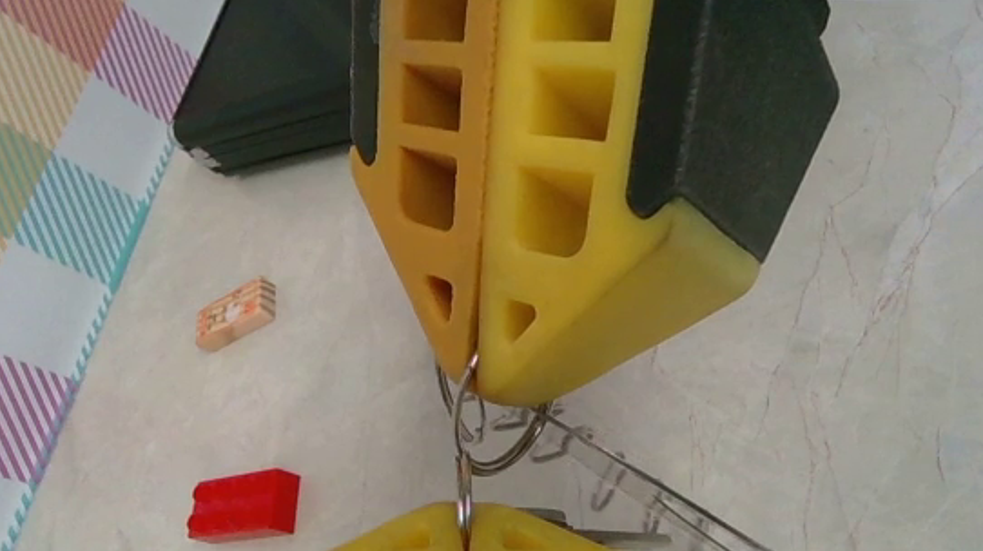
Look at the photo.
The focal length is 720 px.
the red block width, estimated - 3.4 centimetres
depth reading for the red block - 38.3 centimetres
